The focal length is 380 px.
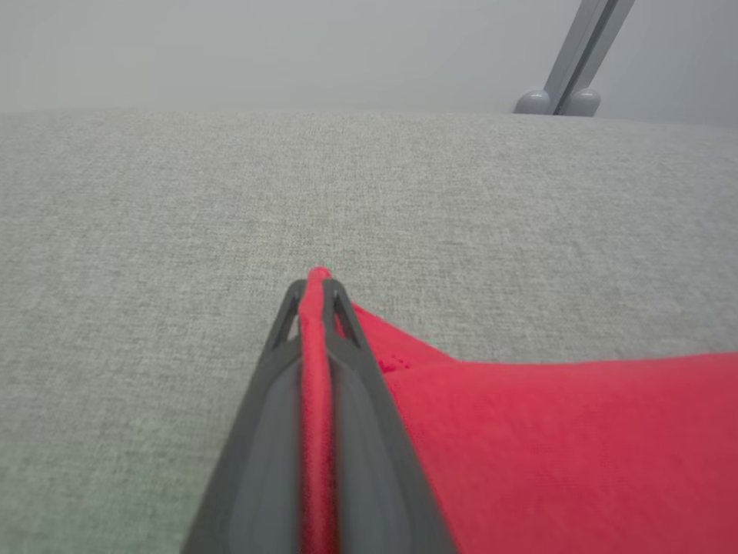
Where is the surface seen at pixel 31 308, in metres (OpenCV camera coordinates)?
(-0.119, 0.012, 0.118)

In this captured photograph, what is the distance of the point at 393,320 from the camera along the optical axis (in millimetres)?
126

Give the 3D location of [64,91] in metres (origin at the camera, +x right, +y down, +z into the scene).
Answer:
(-0.442, -0.271, 0.482)

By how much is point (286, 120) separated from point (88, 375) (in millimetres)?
166

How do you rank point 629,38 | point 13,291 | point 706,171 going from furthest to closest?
point 629,38 > point 706,171 > point 13,291

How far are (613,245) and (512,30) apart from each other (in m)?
0.393

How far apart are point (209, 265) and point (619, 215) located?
0.559 ft

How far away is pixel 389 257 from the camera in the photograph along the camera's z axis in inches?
5.66

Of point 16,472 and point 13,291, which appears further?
point 13,291

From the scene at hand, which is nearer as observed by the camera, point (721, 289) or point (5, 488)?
point (5, 488)

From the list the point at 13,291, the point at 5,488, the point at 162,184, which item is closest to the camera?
the point at 5,488

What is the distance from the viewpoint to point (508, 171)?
0.188m

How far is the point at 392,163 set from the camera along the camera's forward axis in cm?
18.7

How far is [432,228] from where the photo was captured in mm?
155

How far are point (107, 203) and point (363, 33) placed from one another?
1.286 ft

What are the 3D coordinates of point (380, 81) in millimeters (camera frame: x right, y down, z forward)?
(16, -251, 477)

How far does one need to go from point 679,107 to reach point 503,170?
507 millimetres

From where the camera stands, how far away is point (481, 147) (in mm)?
205

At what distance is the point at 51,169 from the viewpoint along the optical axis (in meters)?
0.171

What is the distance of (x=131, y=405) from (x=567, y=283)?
149 millimetres

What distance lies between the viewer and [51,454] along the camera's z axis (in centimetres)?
9.2

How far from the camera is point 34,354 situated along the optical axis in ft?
0.354

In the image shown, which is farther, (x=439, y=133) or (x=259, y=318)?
(x=439, y=133)
